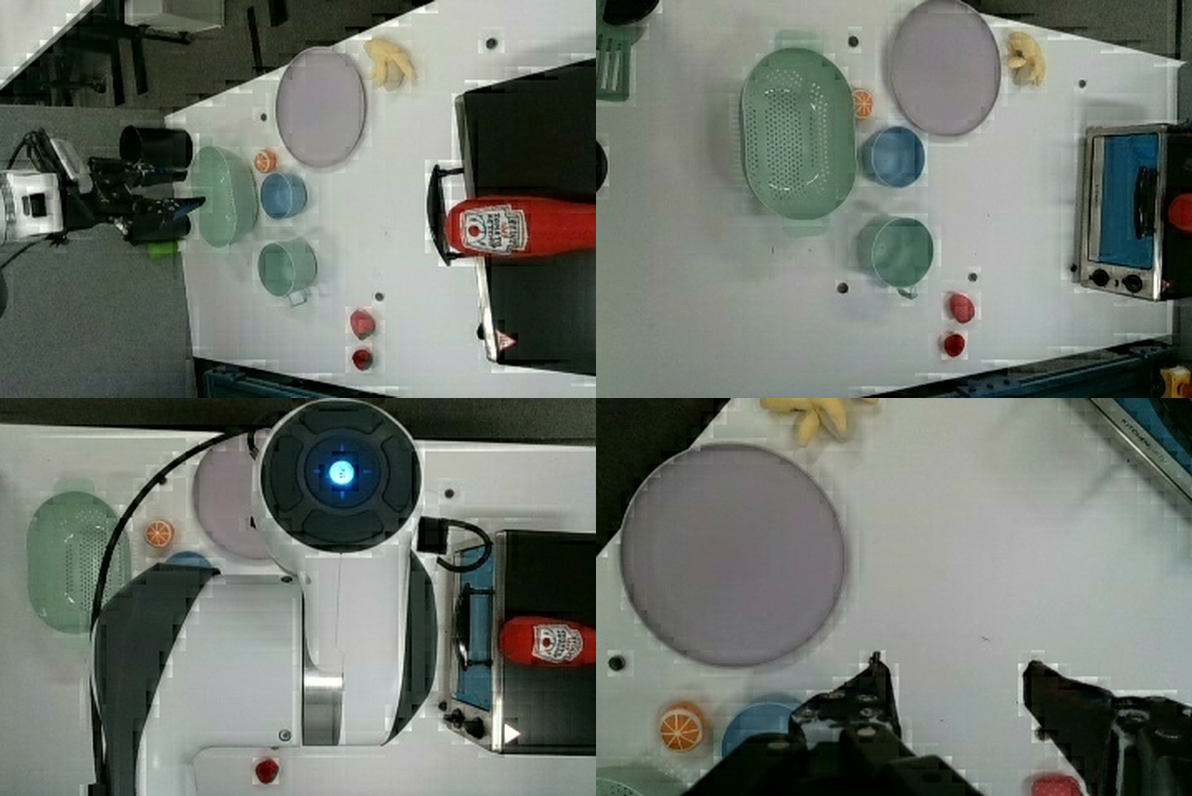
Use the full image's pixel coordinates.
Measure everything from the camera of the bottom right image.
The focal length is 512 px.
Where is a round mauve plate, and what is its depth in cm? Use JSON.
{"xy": [732, 552], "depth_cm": 51.9}
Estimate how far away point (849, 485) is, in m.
0.533
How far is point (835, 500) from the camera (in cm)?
53.2
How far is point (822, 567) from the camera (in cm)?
52.5
